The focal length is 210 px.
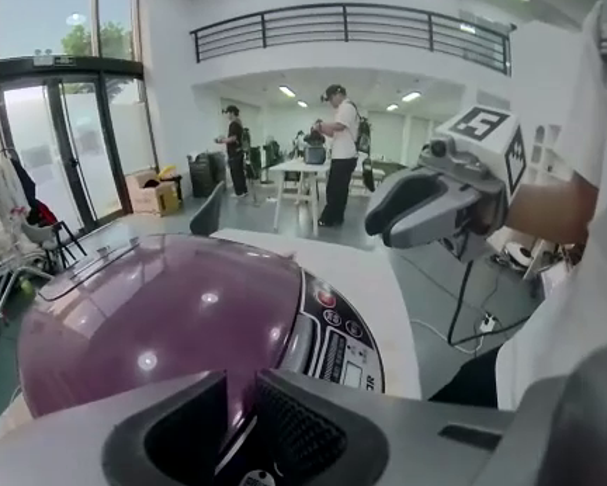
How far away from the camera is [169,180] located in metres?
3.266

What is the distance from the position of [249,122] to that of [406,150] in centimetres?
442.1

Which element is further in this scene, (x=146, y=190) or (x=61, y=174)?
(x=146, y=190)

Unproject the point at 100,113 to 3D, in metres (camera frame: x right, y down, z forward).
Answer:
(-2.927, -2.211, 2.086)

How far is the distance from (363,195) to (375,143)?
231.3cm

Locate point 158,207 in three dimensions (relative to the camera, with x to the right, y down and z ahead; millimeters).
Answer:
(-2288, -647, 2883)

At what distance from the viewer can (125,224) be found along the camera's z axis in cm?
264.9

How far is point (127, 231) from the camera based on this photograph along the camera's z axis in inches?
96.56

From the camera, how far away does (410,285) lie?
1.937 m

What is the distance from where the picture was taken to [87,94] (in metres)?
1.790

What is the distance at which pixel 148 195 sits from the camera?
110.51 inches

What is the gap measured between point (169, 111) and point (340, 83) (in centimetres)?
371.0

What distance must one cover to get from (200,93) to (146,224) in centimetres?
356.4

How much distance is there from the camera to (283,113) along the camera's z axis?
566.3 cm

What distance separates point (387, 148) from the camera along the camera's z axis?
5.818 meters

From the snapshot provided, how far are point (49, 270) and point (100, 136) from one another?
2267 mm

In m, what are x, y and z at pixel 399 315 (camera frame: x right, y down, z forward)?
(0.233, 0.163, 0.491)

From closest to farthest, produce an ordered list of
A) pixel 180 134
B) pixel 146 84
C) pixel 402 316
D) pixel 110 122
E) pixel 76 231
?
pixel 402 316 < pixel 76 231 < pixel 110 122 < pixel 146 84 < pixel 180 134

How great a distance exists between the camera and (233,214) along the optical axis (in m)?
3.143

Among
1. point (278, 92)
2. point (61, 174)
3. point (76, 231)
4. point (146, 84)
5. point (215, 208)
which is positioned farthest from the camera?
point (278, 92)

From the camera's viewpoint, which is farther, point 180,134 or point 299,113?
point 299,113

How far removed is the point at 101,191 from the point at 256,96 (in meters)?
4.730

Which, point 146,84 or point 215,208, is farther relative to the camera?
point 146,84
